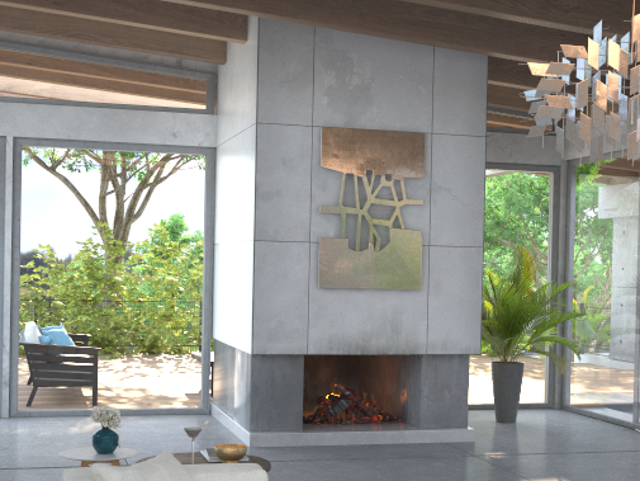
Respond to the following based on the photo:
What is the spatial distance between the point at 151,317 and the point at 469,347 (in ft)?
10.9

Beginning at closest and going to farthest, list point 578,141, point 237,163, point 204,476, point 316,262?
1. point 578,141
2. point 204,476
3. point 316,262
4. point 237,163

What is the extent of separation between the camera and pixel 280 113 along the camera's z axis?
9.41 metres

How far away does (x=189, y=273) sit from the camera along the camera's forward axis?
11.4 meters

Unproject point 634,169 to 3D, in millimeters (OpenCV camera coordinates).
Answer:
(3081, -695, 10928)

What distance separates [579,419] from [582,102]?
7918 millimetres

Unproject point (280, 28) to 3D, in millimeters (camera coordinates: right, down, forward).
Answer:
(-321, -1748, 9420)

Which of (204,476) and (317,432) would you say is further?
(317,432)

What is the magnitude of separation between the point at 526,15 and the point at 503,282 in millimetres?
3620

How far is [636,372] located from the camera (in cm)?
1073

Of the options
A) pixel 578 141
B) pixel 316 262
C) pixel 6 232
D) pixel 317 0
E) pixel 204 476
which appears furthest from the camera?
pixel 6 232

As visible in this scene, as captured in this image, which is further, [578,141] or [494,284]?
[494,284]

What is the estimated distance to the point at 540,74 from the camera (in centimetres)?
399

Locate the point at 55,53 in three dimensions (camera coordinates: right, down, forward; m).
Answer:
(-2.54, -1.78, 11.03)

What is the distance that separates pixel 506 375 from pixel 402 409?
1.30 meters

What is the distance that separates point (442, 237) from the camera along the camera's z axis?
32.0 ft

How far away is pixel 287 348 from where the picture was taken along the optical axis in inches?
369

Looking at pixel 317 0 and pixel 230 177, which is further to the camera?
pixel 230 177

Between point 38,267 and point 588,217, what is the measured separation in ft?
18.5

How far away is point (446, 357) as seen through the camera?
9.87m

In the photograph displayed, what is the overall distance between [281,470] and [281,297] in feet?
5.43

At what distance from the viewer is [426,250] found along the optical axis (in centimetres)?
970

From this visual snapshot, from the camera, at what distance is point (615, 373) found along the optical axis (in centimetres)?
1114
